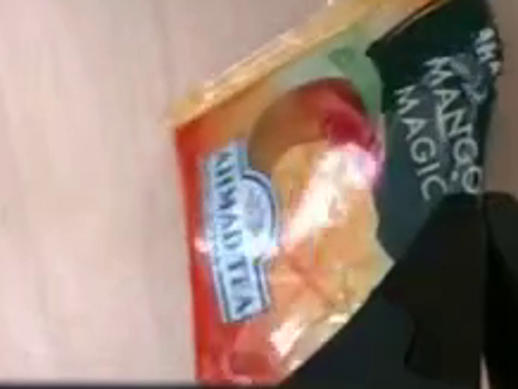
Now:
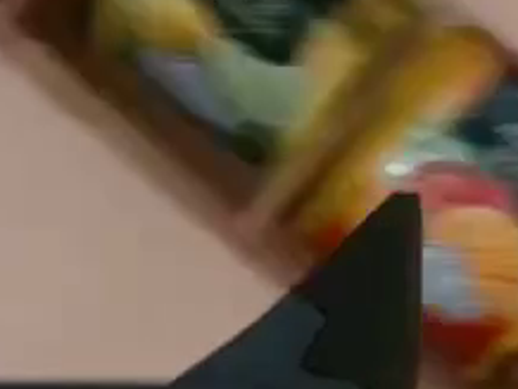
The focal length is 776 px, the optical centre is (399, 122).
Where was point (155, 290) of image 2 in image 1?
out of view
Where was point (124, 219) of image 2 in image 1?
out of view
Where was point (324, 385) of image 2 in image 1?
on the gripper
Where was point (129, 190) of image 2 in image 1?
out of view
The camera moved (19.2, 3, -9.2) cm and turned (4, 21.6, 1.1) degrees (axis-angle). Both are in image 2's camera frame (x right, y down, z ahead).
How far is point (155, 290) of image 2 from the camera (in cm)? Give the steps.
In image 1: out of view, so can't triangulate
Estimated depth: about 22.5 cm
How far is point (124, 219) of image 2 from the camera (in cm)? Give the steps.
In image 1: out of view, so can't triangulate
Estimated depth: about 22.5 cm
